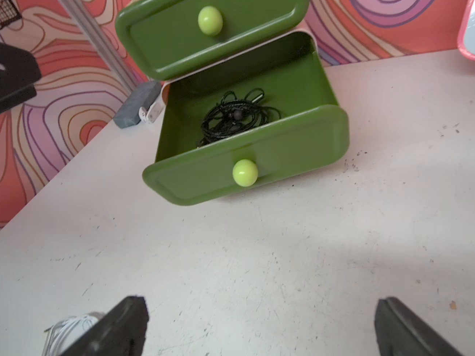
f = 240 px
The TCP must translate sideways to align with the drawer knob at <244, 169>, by 0.021 metres to the left.
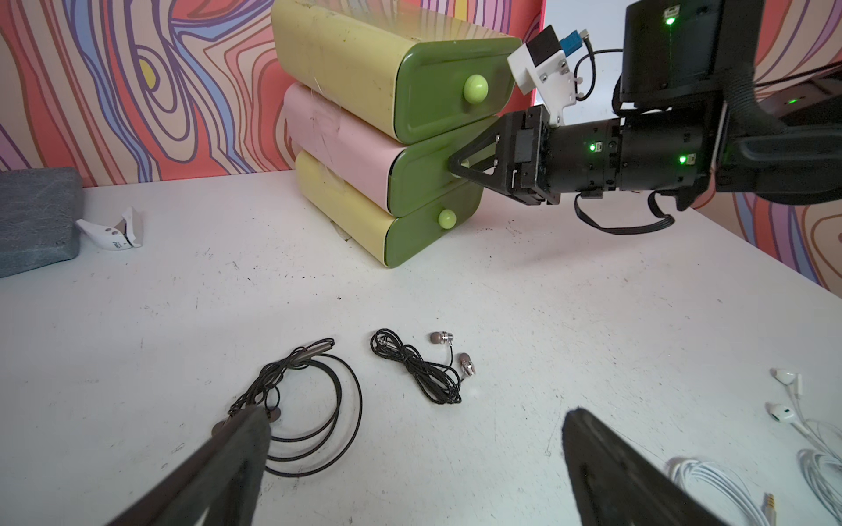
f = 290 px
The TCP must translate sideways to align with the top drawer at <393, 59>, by 0.023 metres to the left.
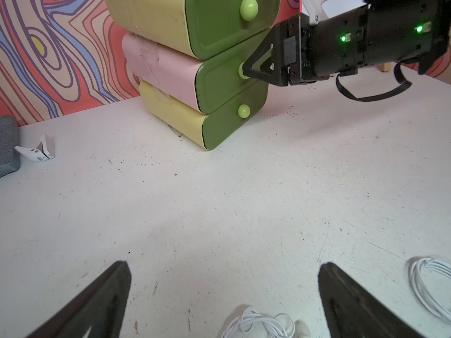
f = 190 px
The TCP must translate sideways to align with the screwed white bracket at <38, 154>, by 0.347 metres to the left.
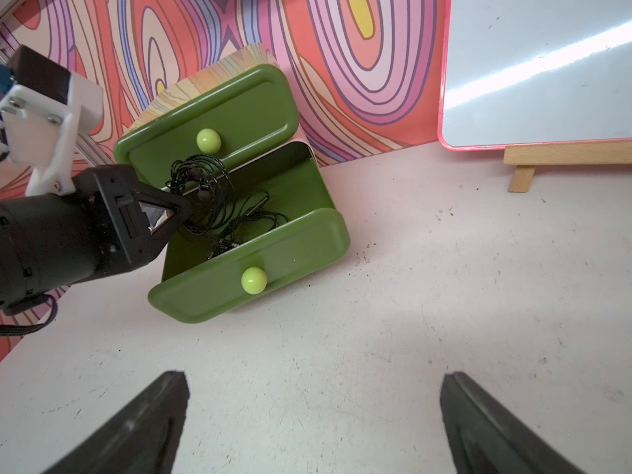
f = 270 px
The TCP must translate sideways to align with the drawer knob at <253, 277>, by 0.064 metres to the left.
